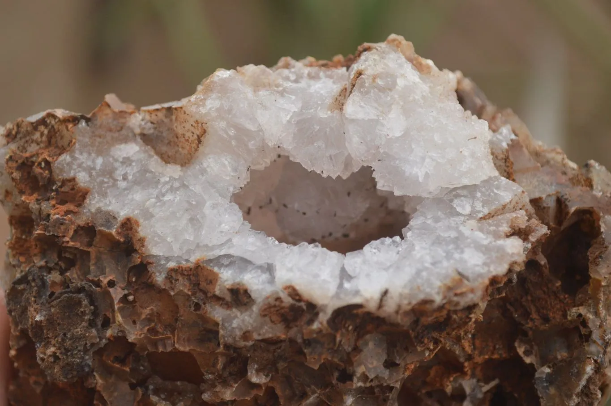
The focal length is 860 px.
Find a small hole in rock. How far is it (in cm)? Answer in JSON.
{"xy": [320, 207], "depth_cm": 10.8}
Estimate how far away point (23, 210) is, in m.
0.095
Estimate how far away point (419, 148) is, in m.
0.089
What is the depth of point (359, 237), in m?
0.109
